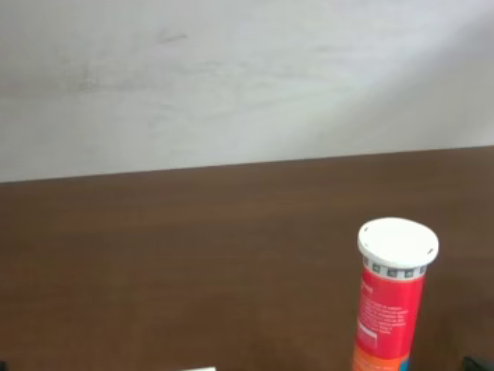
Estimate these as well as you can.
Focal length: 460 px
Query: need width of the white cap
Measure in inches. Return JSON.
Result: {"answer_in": 1.3}
